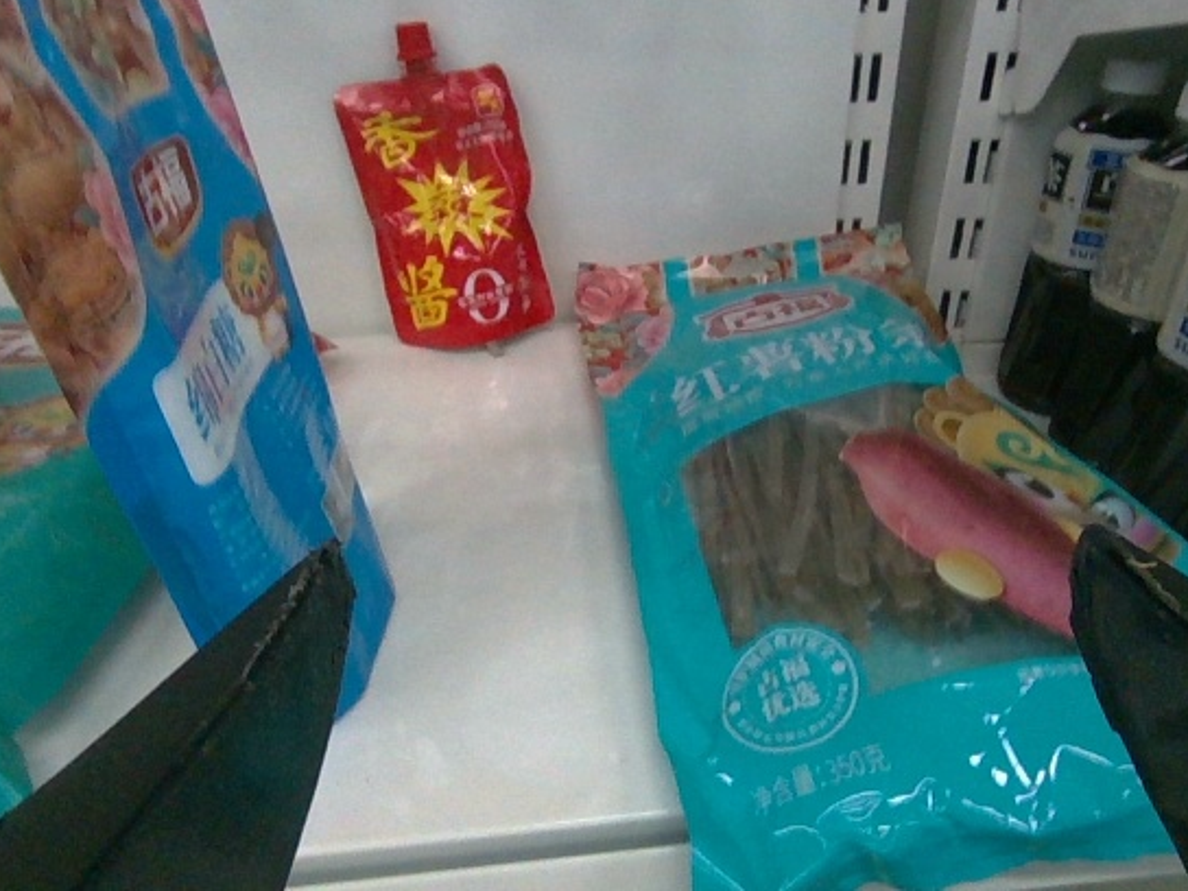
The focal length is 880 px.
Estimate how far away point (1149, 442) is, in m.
0.428
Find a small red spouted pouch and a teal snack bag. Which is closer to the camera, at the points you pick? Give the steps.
Small red spouted pouch: at (440, 158), depth ~ 48.0 cm
Teal snack bag: at (70, 103), depth ~ 19.3 cm
Compare the depths: 19.3 < 48.0
Closer: teal snack bag
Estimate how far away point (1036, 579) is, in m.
0.279
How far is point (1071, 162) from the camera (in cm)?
48.1
